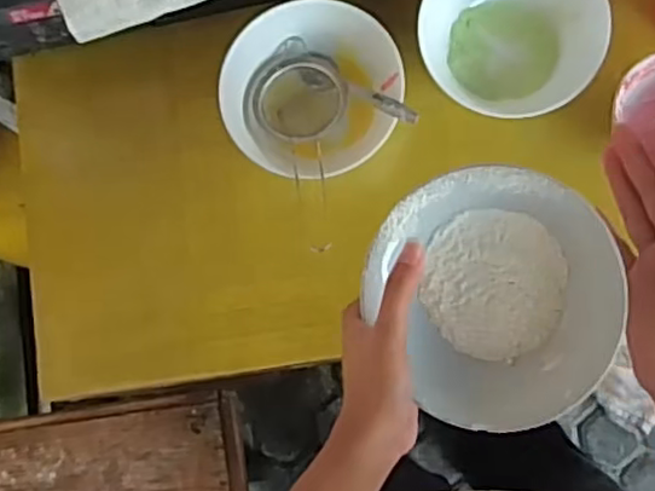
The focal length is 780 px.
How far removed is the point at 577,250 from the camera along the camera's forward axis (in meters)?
0.413

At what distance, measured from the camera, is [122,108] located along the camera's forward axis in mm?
688

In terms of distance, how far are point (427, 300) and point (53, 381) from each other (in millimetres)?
360

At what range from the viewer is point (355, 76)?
0.658 meters

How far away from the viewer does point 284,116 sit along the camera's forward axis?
66.3cm

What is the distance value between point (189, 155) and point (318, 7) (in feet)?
0.552

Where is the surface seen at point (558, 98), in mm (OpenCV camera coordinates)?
(181, -115, 607)

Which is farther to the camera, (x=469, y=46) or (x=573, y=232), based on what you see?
(x=469, y=46)

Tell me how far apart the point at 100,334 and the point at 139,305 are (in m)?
0.039

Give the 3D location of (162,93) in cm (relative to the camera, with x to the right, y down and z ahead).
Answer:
(-14.3, -13.1, 69.1)

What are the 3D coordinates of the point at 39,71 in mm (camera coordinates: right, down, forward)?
(-247, -148, 689)

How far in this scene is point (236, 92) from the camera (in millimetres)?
646

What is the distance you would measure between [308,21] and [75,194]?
0.248 m

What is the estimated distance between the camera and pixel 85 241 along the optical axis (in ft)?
2.225

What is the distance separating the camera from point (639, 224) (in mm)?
453

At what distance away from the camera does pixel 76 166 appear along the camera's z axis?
0.686m

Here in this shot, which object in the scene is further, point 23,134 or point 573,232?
point 23,134

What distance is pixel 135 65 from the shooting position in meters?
0.689

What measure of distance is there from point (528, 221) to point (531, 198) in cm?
1.9

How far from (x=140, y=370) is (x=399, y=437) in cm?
29.9
